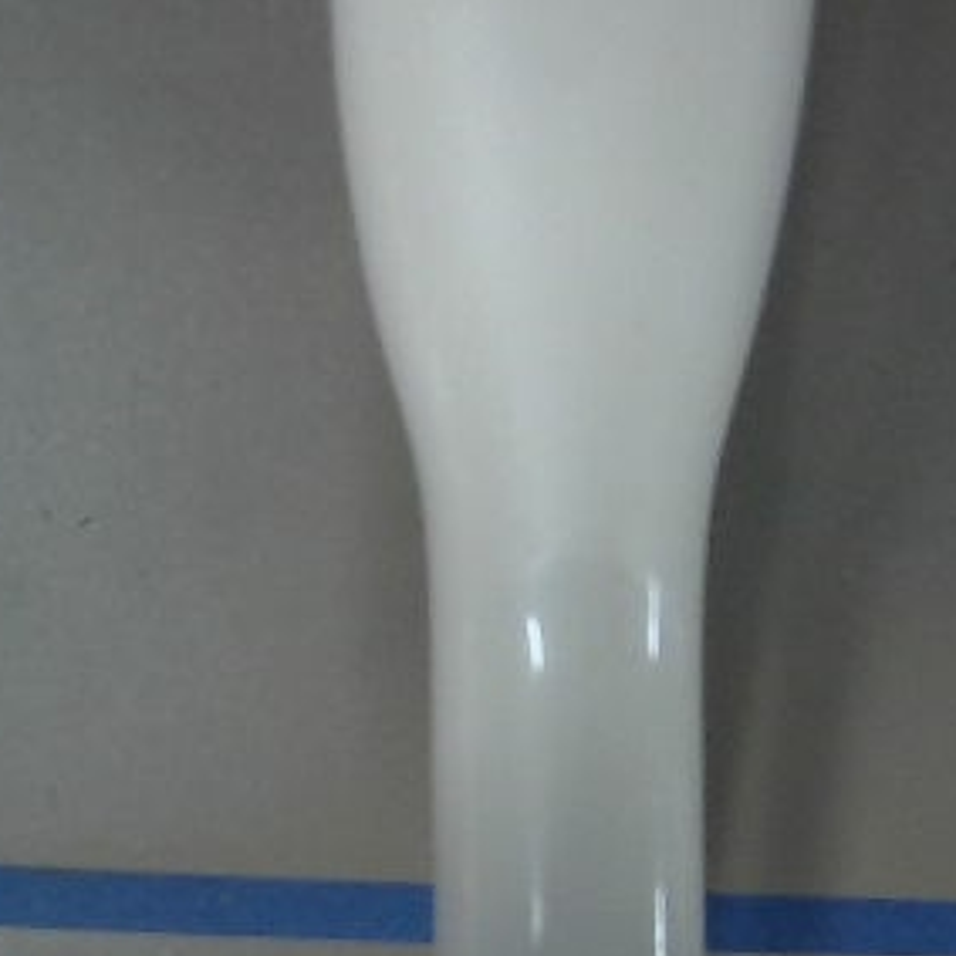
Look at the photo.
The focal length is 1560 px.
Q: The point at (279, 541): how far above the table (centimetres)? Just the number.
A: 0.0
